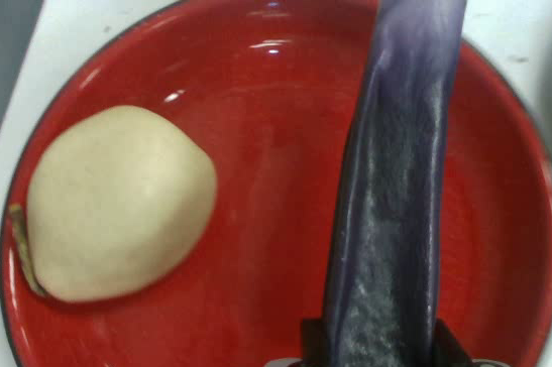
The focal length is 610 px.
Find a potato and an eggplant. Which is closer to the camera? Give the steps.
Potato: pixel (114, 207), depth ≈ 24.1 cm
Eggplant: pixel (392, 252), depth ≈ 17.3 cm
Compare the depths: 17.3 < 24.1
Answer: eggplant
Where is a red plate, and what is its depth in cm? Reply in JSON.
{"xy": [270, 333], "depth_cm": 29.0}
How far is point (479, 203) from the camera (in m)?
0.292
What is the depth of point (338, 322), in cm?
17.0
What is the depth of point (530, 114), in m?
0.279
